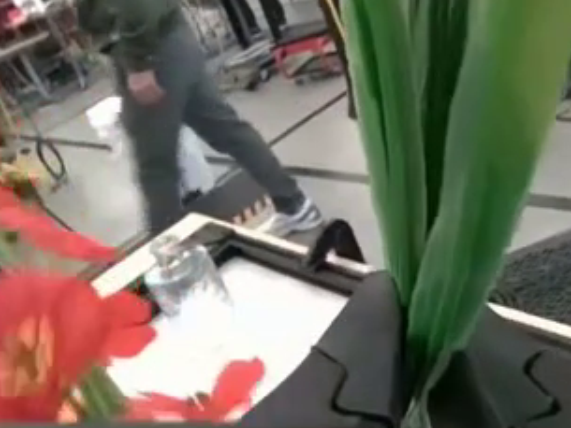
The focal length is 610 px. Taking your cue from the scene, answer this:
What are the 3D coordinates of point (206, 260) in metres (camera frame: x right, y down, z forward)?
(-0.073, 0.045, 0.597)

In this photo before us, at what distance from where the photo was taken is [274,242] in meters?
0.697

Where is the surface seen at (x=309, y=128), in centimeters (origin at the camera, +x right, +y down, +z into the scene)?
(15.9, -52.8, 370.5)

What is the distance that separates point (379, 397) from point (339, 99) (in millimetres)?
3958

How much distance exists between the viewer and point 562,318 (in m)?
0.804

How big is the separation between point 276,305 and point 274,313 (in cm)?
1.0

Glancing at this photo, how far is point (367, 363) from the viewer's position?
0.071 metres

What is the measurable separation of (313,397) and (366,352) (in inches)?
0.49

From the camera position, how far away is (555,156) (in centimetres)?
231.2

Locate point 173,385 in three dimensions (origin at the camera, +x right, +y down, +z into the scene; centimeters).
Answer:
(-9.9, 15.4, 56.3)

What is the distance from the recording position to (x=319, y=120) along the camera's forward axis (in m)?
3.749

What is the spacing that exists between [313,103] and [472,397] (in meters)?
4.031

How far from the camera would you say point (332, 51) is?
4457 millimetres

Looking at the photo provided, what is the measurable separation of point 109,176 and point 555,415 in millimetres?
4061

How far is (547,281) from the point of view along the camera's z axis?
878mm

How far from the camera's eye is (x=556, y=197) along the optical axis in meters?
2.070

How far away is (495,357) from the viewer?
7.3cm

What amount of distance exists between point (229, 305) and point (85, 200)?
10.902ft
